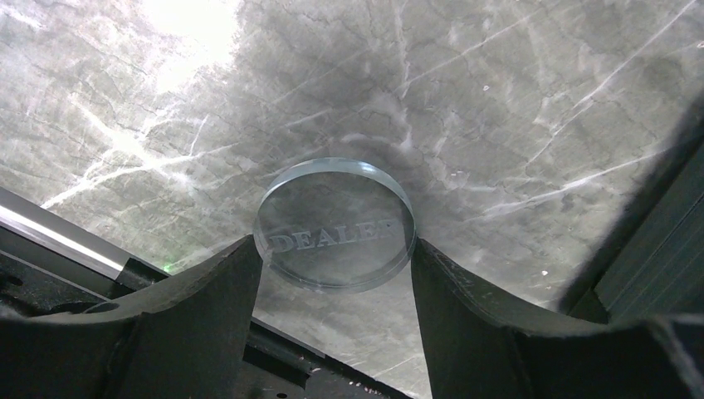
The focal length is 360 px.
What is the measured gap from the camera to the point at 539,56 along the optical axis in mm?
108

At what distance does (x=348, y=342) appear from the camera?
7.63 inches

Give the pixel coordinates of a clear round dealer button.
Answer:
[336,218]

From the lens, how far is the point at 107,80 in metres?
0.113

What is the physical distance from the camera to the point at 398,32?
10.5cm

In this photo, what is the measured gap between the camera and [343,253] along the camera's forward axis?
0.150 meters

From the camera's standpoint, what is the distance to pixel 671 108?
0.384 feet

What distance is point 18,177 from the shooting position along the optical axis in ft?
0.443

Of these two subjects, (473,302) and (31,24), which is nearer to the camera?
(473,302)

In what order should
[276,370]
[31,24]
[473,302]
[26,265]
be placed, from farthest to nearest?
[276,370], [26,265], [31,24], [473,302]

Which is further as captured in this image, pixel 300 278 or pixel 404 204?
pixel 300 278

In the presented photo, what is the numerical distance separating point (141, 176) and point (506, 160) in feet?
0.445

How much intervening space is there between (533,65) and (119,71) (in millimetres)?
130

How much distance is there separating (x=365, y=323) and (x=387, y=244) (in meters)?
0.059

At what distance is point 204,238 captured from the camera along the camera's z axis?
15.1cm

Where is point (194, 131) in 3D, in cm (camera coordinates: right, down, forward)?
(-5.4, -2.4, 12.3)

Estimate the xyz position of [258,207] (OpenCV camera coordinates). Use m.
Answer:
(-0.036, 0.002, 0.142)
